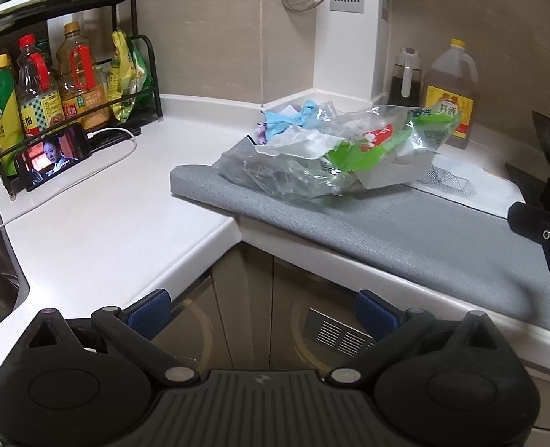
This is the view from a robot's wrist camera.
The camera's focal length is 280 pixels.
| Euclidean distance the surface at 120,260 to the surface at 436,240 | 34.6 centimeters |
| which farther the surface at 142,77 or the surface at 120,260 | The surface at 142,77 |
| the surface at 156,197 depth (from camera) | 35.9 centimeters |
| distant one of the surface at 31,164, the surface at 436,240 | The surface at 31,164 |
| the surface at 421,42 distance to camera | 55.0 centimeters |
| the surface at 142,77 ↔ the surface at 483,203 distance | 69.8 centimeters |
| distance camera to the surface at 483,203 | 34.1 centimeters |
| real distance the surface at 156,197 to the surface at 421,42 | 72.0 centimeters |
